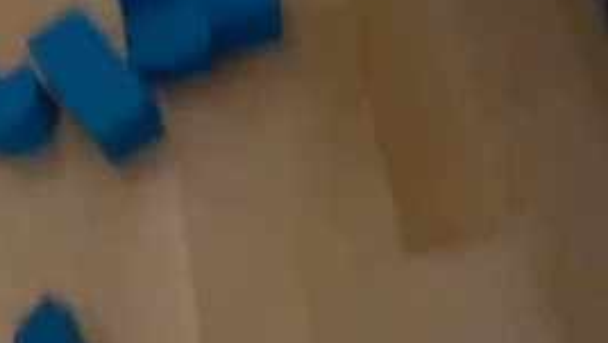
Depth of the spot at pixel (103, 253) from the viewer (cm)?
Close to 30.0 centimeters.

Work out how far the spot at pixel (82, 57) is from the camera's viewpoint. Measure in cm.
I'd say 30.2 centimeters.

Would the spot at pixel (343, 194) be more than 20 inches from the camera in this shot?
no

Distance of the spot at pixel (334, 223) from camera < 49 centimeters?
yes

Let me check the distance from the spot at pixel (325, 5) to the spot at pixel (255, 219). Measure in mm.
My estimate is 104 millimeters.

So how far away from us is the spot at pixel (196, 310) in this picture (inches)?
I'd say 11.4 inches.

